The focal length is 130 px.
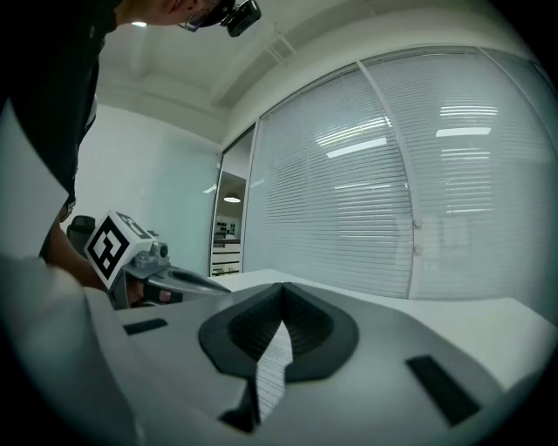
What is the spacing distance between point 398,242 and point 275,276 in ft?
1.90

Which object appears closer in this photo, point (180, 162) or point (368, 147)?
point (368, 147)

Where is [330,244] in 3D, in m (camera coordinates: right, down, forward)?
(0.233, 0.116, 0.583)

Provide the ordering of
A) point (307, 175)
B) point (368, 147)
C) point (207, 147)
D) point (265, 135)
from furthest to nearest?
point (207, 147), point (265, 135), point (307, 175), point (368, 147)

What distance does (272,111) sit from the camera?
1090 millimetres

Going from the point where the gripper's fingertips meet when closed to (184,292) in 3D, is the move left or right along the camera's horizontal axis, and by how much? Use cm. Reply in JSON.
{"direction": "left", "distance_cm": 10.3}

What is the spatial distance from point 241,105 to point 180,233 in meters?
2.08

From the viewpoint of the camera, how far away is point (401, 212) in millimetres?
397

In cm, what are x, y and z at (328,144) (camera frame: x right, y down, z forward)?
(26.6, -42.4, 65.6)

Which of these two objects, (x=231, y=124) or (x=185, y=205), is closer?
(x=185, y=205)

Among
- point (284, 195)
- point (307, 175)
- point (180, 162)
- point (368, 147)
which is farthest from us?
point (180, 162)

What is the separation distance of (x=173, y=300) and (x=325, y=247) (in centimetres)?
59.2

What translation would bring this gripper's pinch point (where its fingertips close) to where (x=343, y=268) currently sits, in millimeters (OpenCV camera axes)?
(283, 162, 416)

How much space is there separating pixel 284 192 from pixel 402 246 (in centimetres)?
67.7

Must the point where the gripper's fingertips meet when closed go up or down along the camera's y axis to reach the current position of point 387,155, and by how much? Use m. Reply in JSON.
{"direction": "up", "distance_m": 0.331}

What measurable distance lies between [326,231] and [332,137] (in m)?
0.53

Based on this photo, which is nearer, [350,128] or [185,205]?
[350,128]

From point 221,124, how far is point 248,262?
7.339 ft

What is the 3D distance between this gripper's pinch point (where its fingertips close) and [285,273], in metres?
0.66

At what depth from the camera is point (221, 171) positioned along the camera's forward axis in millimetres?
1831

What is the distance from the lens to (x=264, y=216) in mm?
929

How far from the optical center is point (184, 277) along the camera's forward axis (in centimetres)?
16.6

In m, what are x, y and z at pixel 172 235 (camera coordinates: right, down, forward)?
(-1.361, 0.202, 1.368)

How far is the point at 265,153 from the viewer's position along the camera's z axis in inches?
41.07

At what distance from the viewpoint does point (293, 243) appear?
28.68 inches

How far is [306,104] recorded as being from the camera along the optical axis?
0.80m

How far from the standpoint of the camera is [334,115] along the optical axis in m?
0.64
